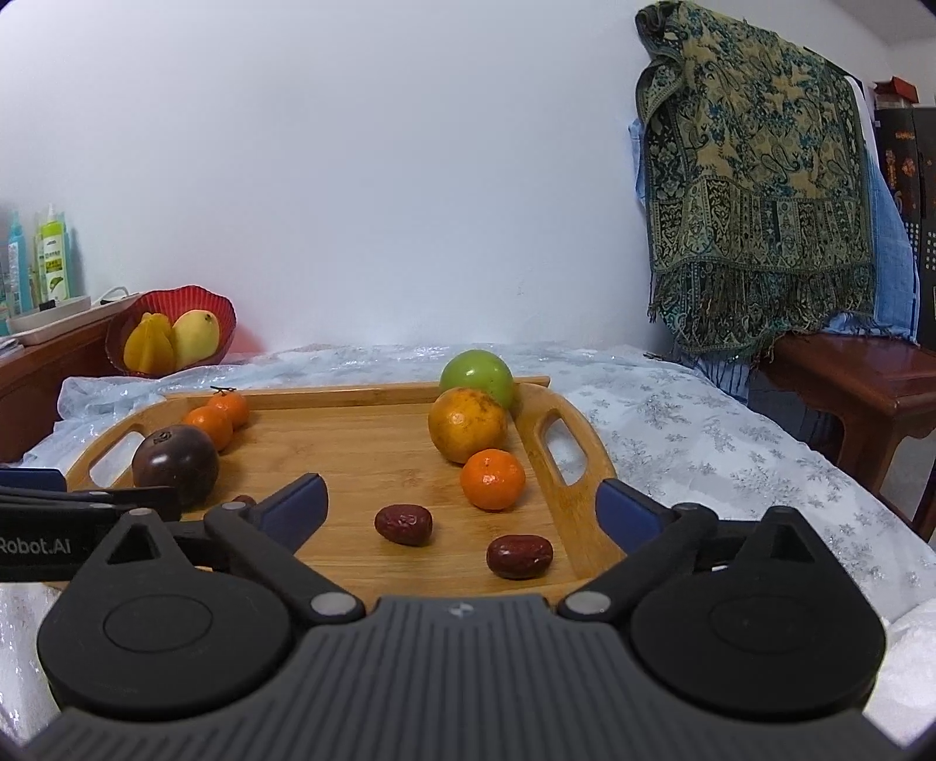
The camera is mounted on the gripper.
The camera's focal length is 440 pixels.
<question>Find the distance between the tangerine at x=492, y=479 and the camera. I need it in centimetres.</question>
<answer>About 23 cm</answer>
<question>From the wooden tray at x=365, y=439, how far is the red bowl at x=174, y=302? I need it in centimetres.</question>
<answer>About 53 cm</answer>
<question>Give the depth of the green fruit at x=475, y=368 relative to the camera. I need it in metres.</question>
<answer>About 0.32 m</answer>
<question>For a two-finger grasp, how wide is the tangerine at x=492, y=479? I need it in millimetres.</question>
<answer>About 36 mm</answer>
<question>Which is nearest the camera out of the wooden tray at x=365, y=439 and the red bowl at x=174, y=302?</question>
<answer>The wooden tray</answer>
